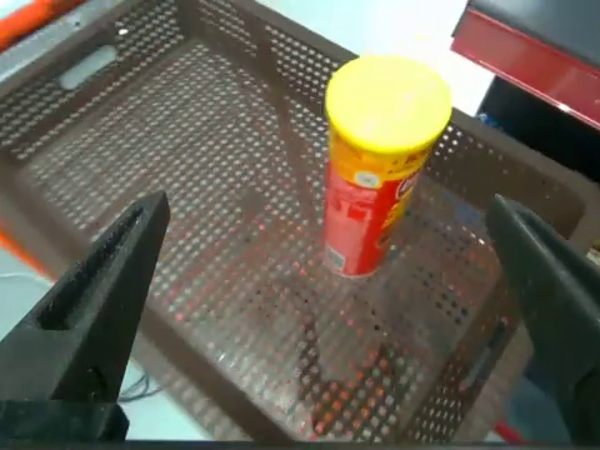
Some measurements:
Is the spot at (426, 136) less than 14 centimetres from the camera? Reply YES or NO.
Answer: NO
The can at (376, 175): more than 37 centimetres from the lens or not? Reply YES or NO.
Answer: NO
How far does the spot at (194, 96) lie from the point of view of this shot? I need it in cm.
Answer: about 48.3 centimetres
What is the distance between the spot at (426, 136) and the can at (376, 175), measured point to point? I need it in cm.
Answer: about 3.4 centimetres
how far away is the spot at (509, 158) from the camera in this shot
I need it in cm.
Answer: about 36.9 centimetres
